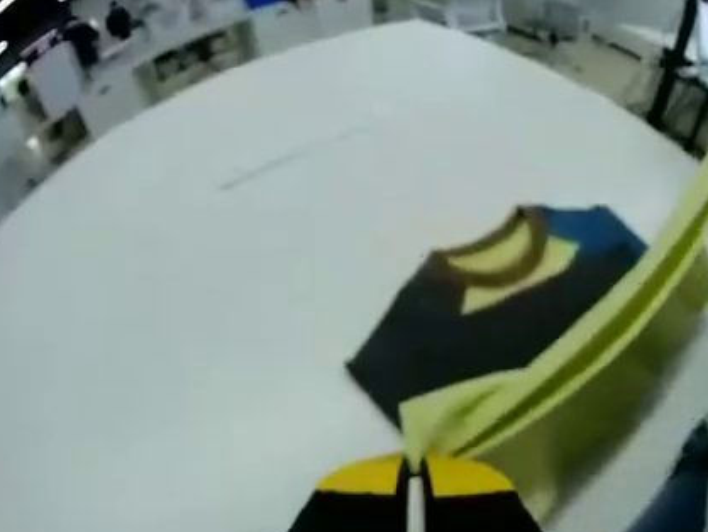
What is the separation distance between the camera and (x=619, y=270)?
0.30 meters

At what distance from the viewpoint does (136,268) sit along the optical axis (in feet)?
1.34

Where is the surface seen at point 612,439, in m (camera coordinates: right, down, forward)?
(0.200, 0.135, 0.204)

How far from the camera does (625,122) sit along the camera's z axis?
49.8 cm

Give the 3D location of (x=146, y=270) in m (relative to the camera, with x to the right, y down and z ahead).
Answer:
(-0.265, -0.001, 0.402)

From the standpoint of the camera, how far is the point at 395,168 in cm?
44.7

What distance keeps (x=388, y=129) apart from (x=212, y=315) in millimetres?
360

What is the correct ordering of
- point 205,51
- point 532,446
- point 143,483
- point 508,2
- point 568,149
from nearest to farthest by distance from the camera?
point 532,446 → point 143,483 → point 568,149 → point 508,2 → point 205,51

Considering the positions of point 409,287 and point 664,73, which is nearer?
point 409,287

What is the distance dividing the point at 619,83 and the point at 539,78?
9.604 ft

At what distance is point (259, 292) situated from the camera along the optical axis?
13.79 inches

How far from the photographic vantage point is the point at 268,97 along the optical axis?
2.187 ft

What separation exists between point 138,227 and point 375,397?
0.43 metres

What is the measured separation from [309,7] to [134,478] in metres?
2.40

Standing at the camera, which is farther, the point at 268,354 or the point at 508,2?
the point at 508,2

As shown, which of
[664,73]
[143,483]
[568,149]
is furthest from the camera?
[664,73]

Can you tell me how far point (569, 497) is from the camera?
186 mm

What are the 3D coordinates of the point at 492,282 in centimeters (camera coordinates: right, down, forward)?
(12.7, 1.4, 31.5)

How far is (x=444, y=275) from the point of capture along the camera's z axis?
32.4cm

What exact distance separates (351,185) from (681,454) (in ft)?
1.50

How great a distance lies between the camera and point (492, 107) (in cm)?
53.7

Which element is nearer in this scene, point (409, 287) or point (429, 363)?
point (429, 363)

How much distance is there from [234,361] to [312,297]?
0.10 meters
